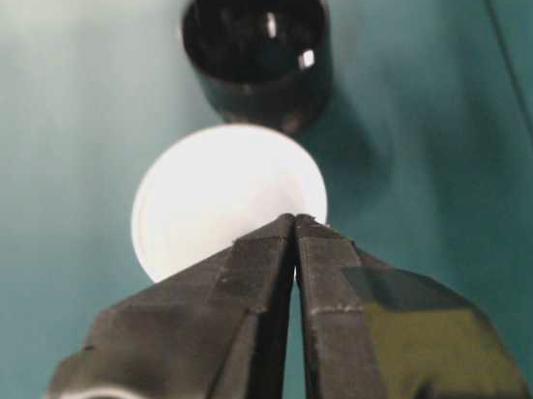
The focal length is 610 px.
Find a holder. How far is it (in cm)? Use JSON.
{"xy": [256, 51], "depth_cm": 32.7}
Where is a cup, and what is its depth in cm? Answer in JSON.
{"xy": [223, 211], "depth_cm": 29.0}
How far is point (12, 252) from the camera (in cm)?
33.1
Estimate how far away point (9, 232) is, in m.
0.335
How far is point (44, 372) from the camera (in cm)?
30.8
